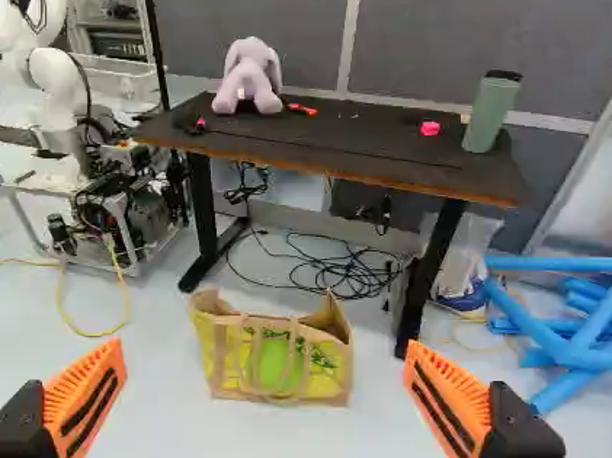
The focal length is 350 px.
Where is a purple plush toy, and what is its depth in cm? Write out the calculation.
Pixel: (249, 77)
Endpoints: (247, 38), (247, 101)
Apparent size = 101 - 38 = 63 px
Physical size ≈ 20.2 cm
Depth = focal length · physical size / apparent size = 350 · 20.2 / 63 = 112.2 cm
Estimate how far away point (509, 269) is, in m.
1.421
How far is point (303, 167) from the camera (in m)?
0.915
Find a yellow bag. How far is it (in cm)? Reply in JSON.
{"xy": [310, 370], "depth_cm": 103.6}
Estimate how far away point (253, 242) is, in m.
1.746
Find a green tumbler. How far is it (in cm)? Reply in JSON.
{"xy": [492, 115], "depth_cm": 88.6}
